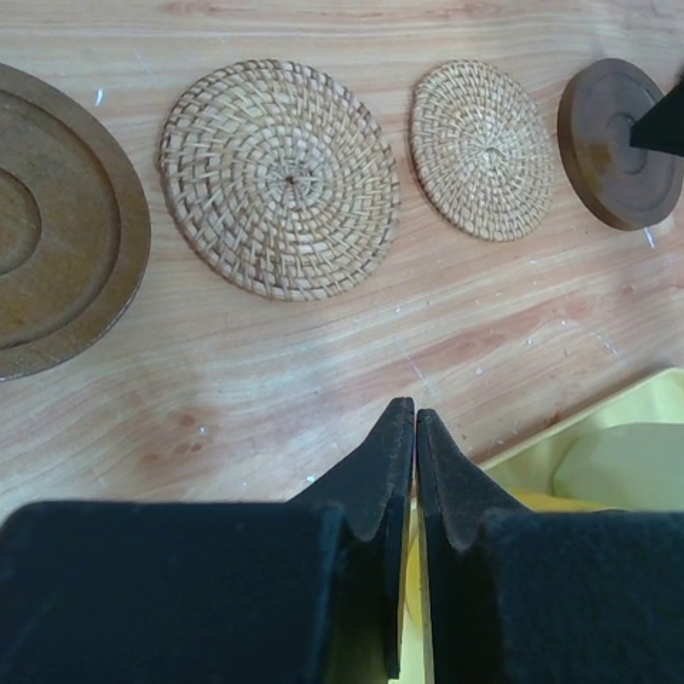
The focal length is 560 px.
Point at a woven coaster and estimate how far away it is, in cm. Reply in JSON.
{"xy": [278, 164], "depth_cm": 24.1}
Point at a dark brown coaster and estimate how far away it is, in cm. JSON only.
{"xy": [629, 185], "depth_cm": 35.3}
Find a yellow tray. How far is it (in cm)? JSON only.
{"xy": [667, 398], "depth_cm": 36.5}
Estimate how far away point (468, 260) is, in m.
0.295
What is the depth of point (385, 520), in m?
0.072
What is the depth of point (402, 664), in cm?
25.6
